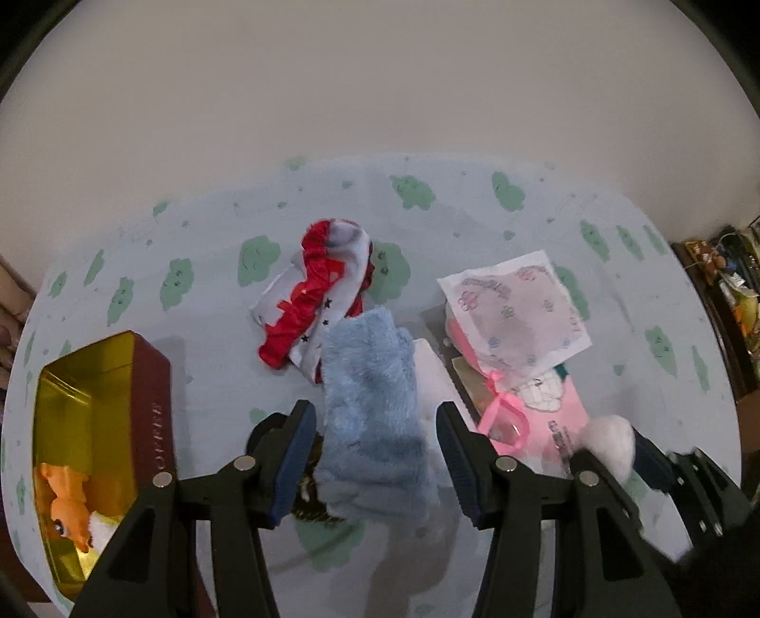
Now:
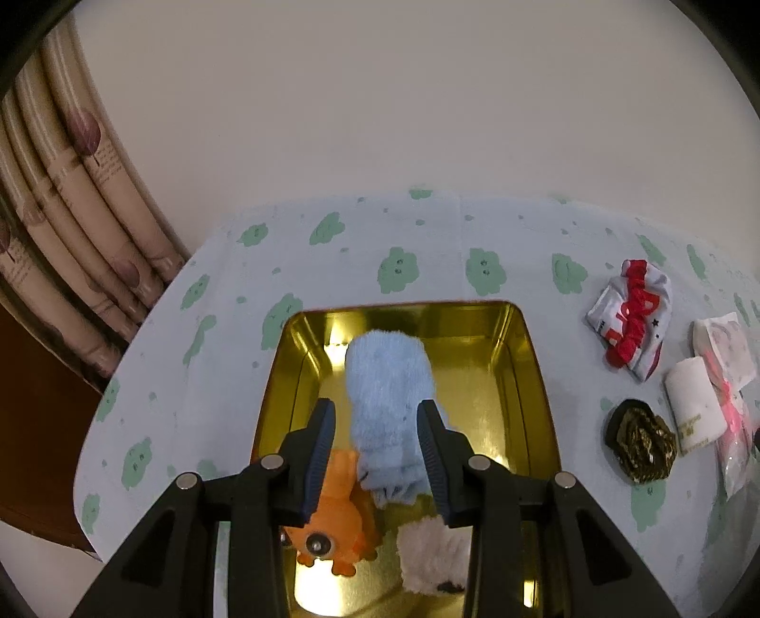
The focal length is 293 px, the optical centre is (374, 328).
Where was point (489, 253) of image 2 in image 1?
[185, 261]
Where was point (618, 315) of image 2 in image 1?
[281, 303]
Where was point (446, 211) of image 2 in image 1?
[171, 222]
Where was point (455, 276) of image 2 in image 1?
[151, 296]
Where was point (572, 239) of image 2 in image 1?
[284, 213]
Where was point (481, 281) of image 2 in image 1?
[168, 296]
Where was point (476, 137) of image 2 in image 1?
[188, 137]
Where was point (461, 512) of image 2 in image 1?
on the gripper
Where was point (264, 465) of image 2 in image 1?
on the gripper
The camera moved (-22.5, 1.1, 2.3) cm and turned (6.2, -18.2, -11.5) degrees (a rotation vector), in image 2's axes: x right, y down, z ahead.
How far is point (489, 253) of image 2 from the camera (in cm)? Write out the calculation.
Same point in image 1: (185, 261)
Lens distortion: too large to triangulate
Estimated depth ≈ 30.0 cm
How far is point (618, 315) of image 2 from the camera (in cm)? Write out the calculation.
Same point in image 1: (281, 303)
Lens distortion: too large to triangulate
Estimated depth ≈ 20.1 cm
